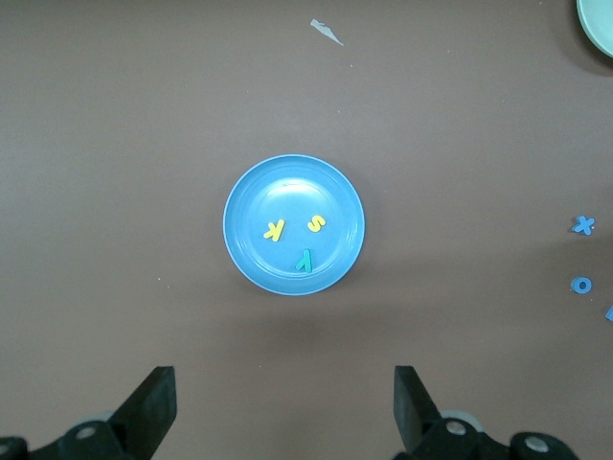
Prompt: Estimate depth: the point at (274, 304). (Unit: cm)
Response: Roughly 55.4 centimeters from the viewpoint.

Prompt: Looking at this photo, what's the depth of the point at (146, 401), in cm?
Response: Depth: 12.3 centimeters.

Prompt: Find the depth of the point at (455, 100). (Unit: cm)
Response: Maybe 52.0 centimeters.

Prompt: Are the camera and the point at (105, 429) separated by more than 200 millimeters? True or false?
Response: False

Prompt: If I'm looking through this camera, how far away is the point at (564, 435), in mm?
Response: Approximately 566 millimeters.

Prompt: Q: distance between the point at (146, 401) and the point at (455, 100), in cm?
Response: 53.4 centimeters or so.

